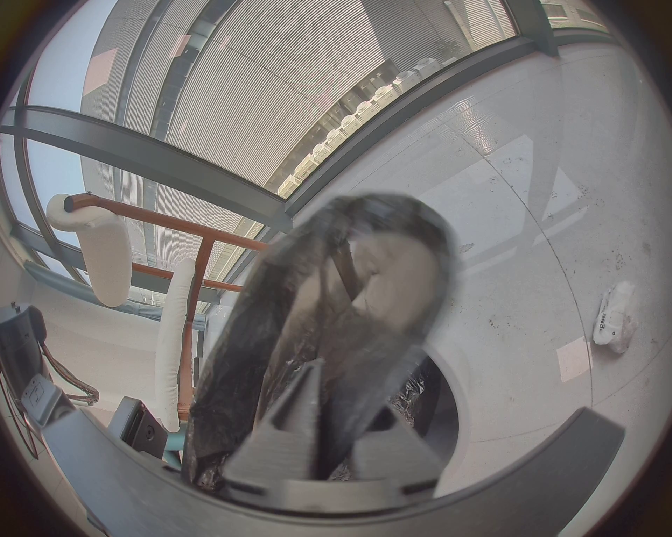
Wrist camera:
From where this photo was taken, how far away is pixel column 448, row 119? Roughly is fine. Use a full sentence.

The distance from the camera to pixel column 448, row 119 is 16 in.

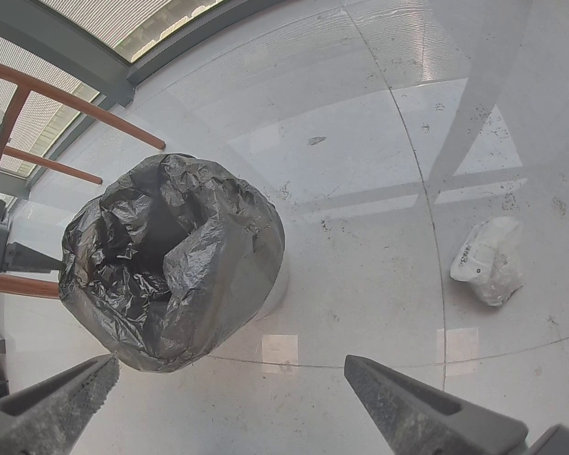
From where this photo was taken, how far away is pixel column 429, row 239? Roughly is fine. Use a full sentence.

The distance from the camera to pixel column 429, row 239 is 14 in.

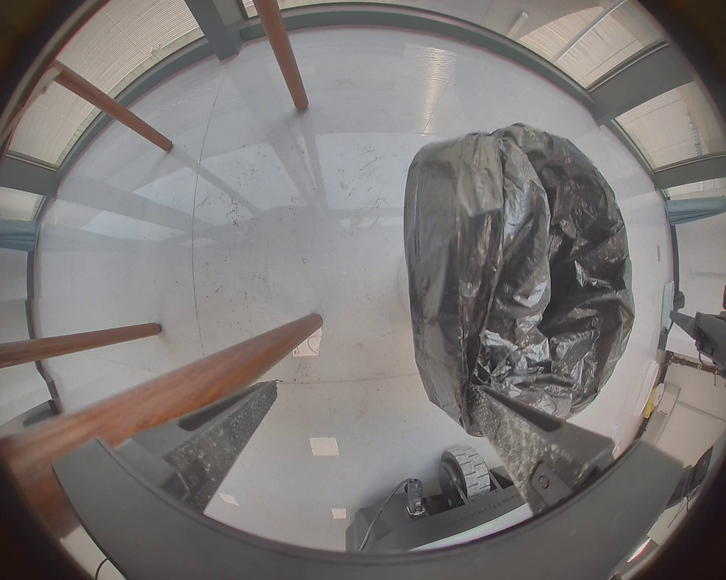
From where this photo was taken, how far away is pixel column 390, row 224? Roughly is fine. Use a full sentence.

The distance from the camera to pixel column 390, row 224 is 13 in.

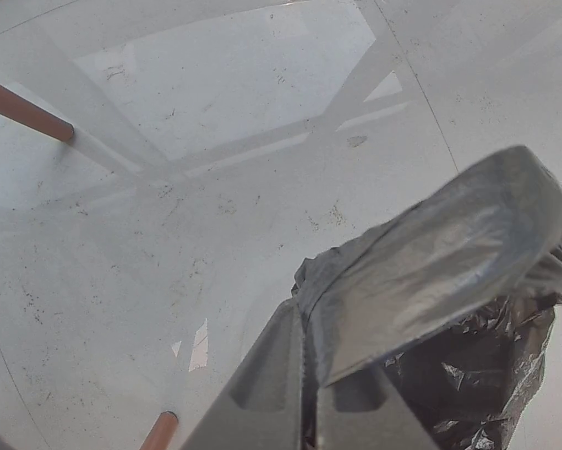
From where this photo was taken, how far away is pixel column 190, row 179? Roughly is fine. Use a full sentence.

The distance from the camera to pixel column 190, row 179 is 15 in.

